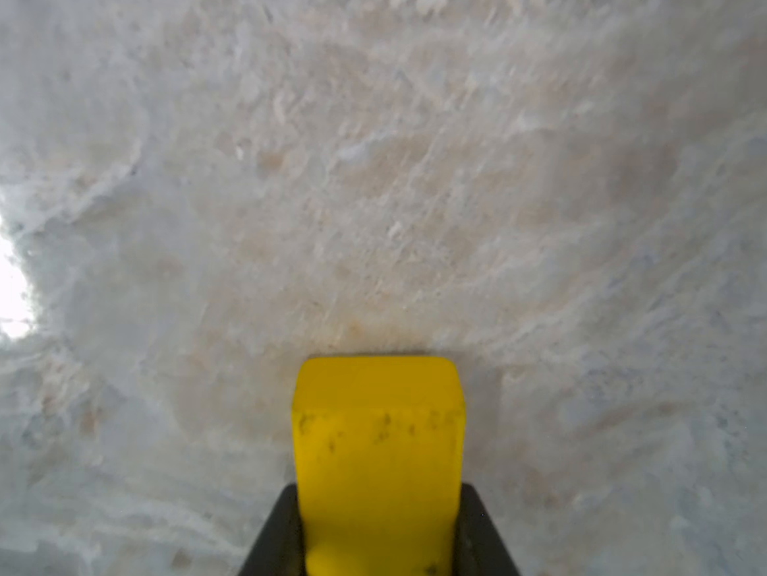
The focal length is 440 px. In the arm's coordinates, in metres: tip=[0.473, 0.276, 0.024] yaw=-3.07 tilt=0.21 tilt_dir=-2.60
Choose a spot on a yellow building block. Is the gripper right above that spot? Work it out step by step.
Yellow building block: pixel (377, 407)
Spot straight below the gripper: (387, 509)
Offset right in the image ≈ -0.004 m
Offset up in the image ≈ 0.032 m
Image right, in the arm's axes = (cos(yaw), sin(yaw)) = (cos(-3.07), sin(-3.07)) = (-0.997, -0.072)
Image up, in the arm's axes = (-sin(yaw), cos(yaw)) = (0.072, -0.997)
Move = offset right × image right + offset up × image up = -0.004 × (-0.997, -0.072) + 0.032 × (0.072, -0.997) = (0.006, -0.032) m
Target = tip + move = (0.473, 0.276) + (0.006, -0.032) = (0.479, 0.244) m
Length of the move = √(0.006² + (-0.032)²) = 0.033 m
Lined up (within 0.02 m)? 0.033 ≥ 0.02, so no
